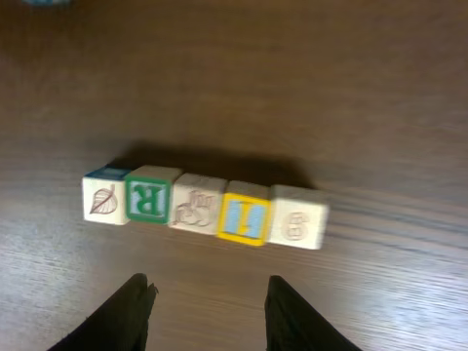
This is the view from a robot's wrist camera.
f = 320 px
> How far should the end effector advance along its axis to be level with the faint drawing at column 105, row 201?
10.8 centimeters forward.
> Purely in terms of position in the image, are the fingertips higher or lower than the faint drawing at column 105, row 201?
The fingertips are lower in the image.
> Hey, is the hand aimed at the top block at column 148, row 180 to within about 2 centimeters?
no
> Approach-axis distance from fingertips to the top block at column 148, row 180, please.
10.7 centimeters along the approach axis.
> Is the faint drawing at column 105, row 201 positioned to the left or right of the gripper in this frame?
Confirmed: left.
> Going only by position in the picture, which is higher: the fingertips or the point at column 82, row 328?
The fingertips are higher in the picture.
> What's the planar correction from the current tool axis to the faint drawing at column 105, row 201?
It's 6.6 centimeters left and 3.0 centimeters down in the gripper's frame.
